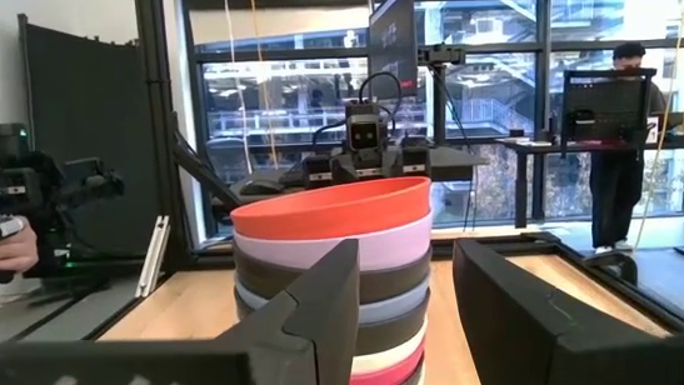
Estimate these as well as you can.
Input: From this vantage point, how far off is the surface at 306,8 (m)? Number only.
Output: 3.50
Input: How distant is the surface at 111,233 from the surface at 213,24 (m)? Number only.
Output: 1.91
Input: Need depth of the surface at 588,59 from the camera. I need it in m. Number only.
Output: 3.40
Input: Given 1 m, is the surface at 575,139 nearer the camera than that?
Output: No
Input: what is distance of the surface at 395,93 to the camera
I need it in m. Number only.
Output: 1.27
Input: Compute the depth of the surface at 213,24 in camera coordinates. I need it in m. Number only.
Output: 3.58
